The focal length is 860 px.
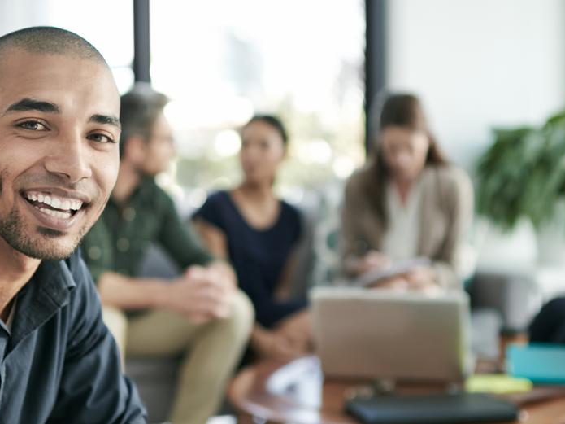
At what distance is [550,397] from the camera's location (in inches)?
75.2

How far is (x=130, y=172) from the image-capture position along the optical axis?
108 inches

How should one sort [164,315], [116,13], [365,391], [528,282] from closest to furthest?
[365,391] < [164,315] < [528,282] < [116,13]

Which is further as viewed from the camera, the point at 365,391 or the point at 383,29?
the point at 383,29

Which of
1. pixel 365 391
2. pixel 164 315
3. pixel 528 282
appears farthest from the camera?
pixel 528 282

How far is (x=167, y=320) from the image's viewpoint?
268 cm

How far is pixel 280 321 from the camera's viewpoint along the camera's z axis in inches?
119

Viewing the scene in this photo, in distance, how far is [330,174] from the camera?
453 centimetres

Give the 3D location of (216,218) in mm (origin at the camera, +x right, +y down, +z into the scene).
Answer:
(-240, 24, 3116)

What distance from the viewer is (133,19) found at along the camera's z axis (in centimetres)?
385

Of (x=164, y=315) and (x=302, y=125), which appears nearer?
(x=164, y=315)

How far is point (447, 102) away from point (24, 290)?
3.58 m

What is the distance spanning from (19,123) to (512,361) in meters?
1.48

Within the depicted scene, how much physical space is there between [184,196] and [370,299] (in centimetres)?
230

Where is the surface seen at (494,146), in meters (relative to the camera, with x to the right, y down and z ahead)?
(1.05, -0.32, 4.25)

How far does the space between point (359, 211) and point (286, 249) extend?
0.31 m

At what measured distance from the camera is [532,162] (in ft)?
13.2

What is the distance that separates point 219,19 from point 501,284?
191cm

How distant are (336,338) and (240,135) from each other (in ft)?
4.17

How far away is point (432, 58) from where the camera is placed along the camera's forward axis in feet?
14.3

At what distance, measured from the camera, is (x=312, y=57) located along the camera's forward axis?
4.40 m

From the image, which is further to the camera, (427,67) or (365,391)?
(427,67)

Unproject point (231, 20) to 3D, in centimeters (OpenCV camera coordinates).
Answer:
(-25, -94, 421)
